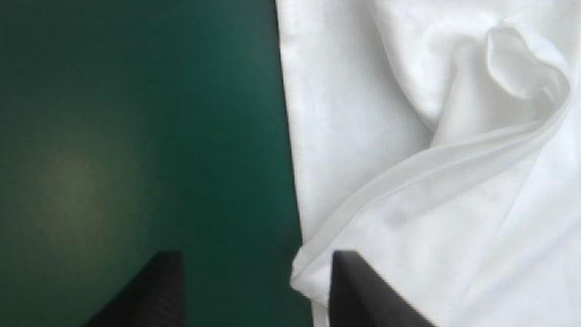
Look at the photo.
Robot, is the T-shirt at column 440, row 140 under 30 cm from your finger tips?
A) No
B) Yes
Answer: B
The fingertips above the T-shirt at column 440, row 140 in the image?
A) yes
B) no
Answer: B
